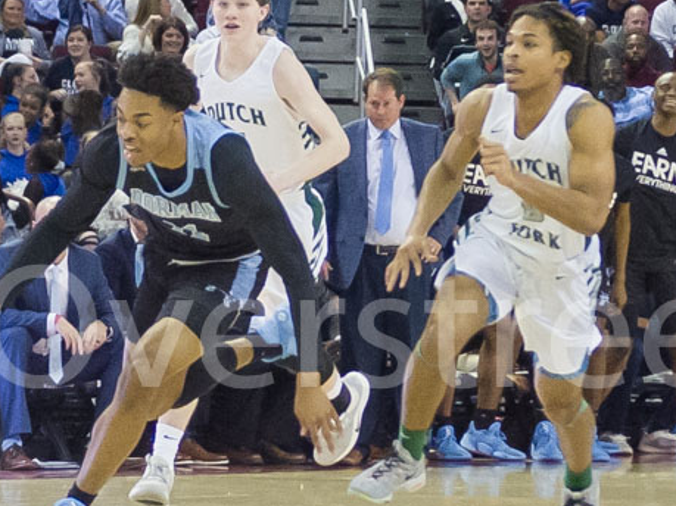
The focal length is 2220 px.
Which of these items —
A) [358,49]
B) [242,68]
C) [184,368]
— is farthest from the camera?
[358,49]

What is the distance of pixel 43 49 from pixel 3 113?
149cm

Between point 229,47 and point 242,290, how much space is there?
5.44 feet

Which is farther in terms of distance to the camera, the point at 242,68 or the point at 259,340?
the point at 242,68

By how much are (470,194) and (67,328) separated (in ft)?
9.54

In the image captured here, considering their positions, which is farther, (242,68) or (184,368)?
(242,68)

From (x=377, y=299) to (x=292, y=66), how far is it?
419 centimetres

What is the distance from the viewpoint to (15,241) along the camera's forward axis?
11.9 metres

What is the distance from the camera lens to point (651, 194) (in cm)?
1291

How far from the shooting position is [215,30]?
8.57m

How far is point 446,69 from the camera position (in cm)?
1616

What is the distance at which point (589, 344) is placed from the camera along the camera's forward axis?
23.5ft

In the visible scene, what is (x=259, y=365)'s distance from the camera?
9.22 m

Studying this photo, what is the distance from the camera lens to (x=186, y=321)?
6723 mm

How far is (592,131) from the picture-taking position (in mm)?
7032

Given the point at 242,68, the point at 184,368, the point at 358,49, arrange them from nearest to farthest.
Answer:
the point at 184,368, the point at 242,68, the point at 358,49

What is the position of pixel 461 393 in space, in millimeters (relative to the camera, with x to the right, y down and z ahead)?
(753, 859, 13618)

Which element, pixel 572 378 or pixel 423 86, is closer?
pixel 572 378

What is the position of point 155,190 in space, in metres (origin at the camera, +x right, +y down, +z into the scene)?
(-0.56, -0.19, 6.79)

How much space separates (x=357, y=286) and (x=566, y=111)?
5.34 metres

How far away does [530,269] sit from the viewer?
7.18 metres

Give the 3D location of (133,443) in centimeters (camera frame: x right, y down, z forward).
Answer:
(-63, 59, 685)

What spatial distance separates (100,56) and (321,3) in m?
3.76
